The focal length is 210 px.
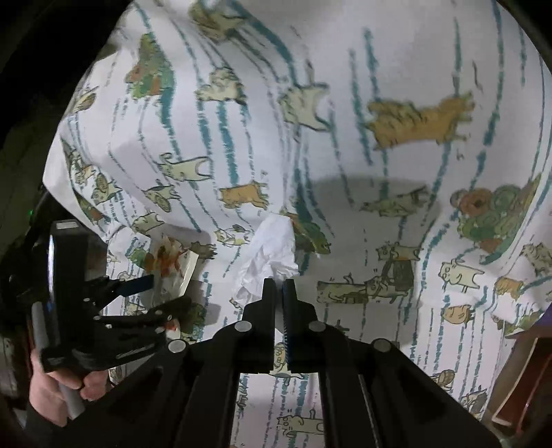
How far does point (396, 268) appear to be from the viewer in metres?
0.166

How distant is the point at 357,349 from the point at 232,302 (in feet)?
0.571

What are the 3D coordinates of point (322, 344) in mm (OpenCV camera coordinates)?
(17, 42, 68)

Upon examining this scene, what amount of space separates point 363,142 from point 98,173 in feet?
0.966

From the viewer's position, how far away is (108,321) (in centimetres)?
12.7

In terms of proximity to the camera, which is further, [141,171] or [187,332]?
[187,332]

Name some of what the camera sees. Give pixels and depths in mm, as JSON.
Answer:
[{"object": "crumpled tissue", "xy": [272, 247], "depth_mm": 139}]

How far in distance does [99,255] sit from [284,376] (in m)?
0.477

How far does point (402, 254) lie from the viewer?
0.165 meters

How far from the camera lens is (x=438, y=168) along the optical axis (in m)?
0.071

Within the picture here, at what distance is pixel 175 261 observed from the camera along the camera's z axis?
0.228 metres

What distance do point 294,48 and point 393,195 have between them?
89 millimetres

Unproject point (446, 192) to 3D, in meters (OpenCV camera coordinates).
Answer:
(0.088, -0.019, 0.081)

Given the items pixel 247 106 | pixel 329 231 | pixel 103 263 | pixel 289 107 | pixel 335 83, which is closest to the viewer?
pixel 335 83

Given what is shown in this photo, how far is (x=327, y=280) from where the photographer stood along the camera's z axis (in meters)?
0.191

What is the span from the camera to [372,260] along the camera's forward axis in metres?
0.177

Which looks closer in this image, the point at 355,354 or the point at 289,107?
the point at 355,354

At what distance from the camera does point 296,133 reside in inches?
4.11
